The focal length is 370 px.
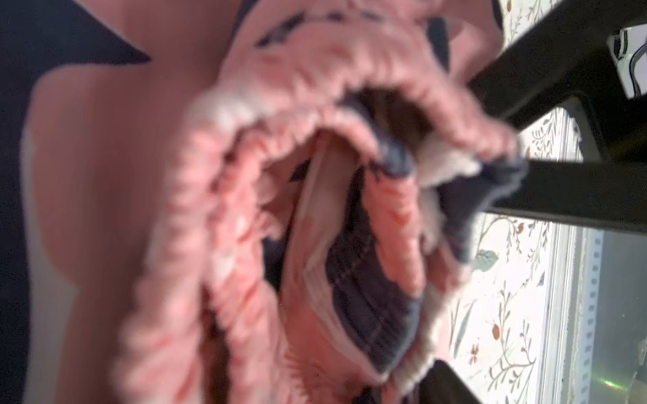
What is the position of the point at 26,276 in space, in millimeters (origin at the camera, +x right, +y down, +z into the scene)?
(-59, 14, 72)

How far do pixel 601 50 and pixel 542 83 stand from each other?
1.5 cm

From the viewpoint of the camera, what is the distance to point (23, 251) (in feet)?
0.234

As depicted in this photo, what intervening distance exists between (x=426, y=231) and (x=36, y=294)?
0.259ft

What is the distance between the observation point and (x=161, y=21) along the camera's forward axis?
80 millimetres

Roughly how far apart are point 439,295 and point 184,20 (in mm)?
81

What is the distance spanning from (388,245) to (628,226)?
0.176ft

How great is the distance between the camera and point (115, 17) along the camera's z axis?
0.074 m

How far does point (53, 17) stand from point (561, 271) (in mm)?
331

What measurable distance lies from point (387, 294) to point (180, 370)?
0.128 feet

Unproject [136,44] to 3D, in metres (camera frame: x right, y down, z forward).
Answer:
(-0.042, -0.033, 0.078)

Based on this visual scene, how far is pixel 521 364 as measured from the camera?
0.252m

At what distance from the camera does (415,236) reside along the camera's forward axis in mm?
71

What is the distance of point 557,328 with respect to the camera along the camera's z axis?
29.4cm

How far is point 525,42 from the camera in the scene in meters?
0.083

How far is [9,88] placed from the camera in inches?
2.55

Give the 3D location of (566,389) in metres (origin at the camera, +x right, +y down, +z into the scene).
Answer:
(0.192, 0.137, 0.316)

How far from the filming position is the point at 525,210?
0.088 m
